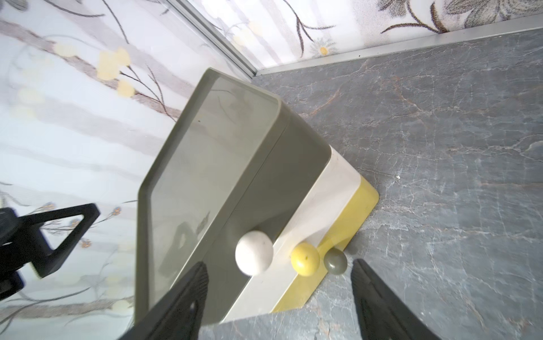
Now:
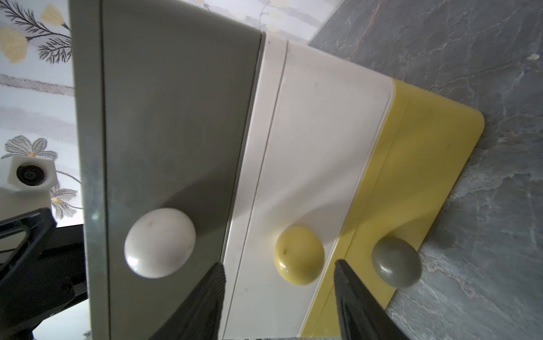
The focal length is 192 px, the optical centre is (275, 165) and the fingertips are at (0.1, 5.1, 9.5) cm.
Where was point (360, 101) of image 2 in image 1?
[349, 186]
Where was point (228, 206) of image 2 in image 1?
[278, 232]
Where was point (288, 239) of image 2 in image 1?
[306, 250]
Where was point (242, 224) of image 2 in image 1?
[281, 240]
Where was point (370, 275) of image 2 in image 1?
[321, 269]
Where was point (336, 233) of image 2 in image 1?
[315, 246]
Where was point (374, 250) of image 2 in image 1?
[325, 255]
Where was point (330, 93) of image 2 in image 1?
[340, 179]
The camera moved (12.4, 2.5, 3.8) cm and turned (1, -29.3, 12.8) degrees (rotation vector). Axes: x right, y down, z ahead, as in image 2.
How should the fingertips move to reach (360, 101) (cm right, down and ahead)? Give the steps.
Same point in image 1: (349, 186)
Lens distortion: small
Corrected for the turn = (349, 186) rotated by (-1, 29.3, -12.8) degrees = (512, 161)
Shift in x = 512 − 360 = 152 px
Pixels from centre = 512 − 275 = 237 px
Depth = (focal length × move right − pixels from centre × move ahead) / shift = (192 × 12.4 − 237 × 3.8) / 152 = (2380.8 − 900.6) / 152 = 1480.2 / 152 = 9.7 cm
Right of the camera ≈ 4.3 cm
Down from the camera ≈ -3.0 cm
Offset = (right, down, depth) − fingertips = (4.3, -3.0, 9.7) − (0.1, 5.1, 9.5) = (4.2, -8.1, 0.2) cm
Would closing now pinch that exact spot? no
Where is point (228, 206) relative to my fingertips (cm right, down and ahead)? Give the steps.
Same point in image 1: (278, 232)
Lens distortion: small
Corrected for the turn = (278, 232) rotated by (-1, 29.3, -12.8) degrees = (406, 233)
Shift in x = 406 − 228 = 178 px
Pixels from centre = 406 − 275 = 131 px
Depth = (focal length × move right − pixels from centre × move ahead) / shift = (192 × 12.4 − 131 × 3.8) / 178 = (2380.8 − 497.8) / 178 = 1883 / 178 = 10.6 cm
Right of the camera = (x − centre x) × depth / focal length = (228 − 275) × 10.6 / 192 = -2.6 cm
Down from the camera = (y − centre y) × depth / focal length = (206 − 165) × 10.6 / 192 = 2.3 cm
Offset = (right, down, depth) − fingertips = (-2.6, 2.3, 10.6) − (0.1, 5.1, 9.5) = (-2.7, -2.8, 1.1) cm
Would closing now pinch that exact spot? no
